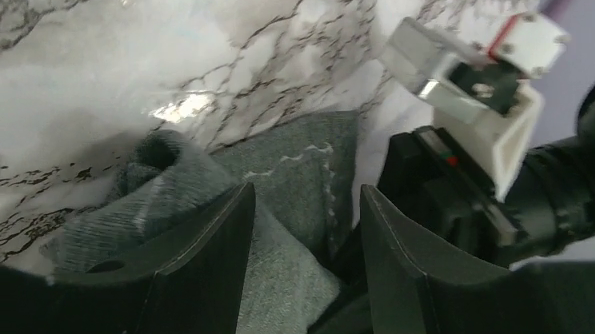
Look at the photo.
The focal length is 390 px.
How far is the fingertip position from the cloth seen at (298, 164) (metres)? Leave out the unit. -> 0.061
